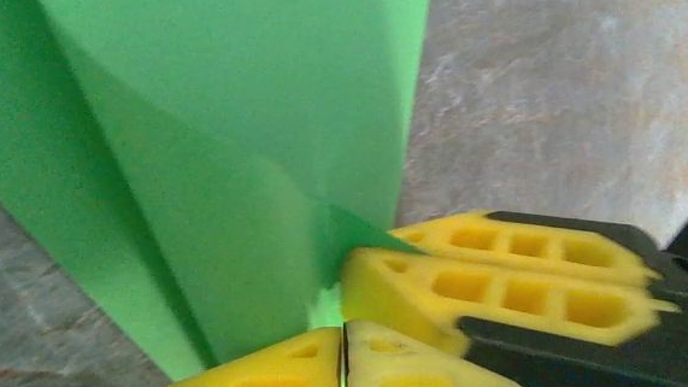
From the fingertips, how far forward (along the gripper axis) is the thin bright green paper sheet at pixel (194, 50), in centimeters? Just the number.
2

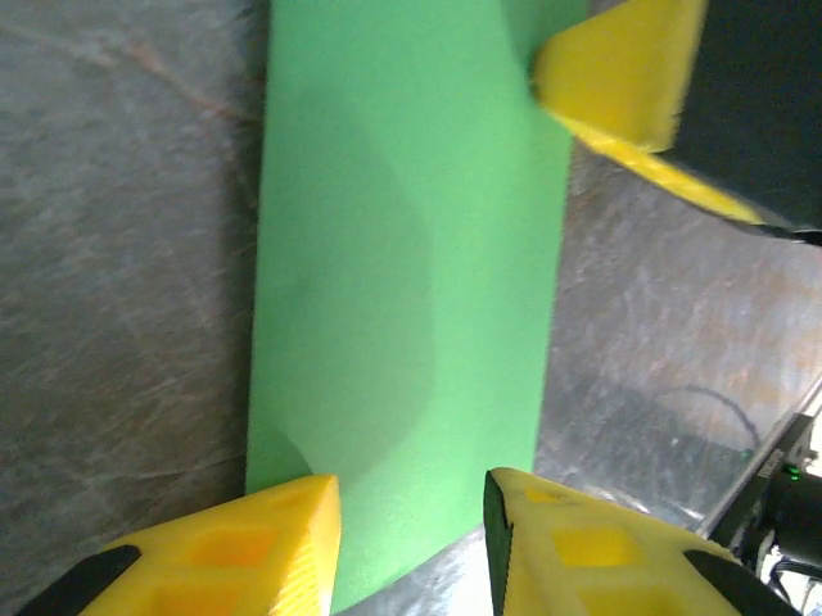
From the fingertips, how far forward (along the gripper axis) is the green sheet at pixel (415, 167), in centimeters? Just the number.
4

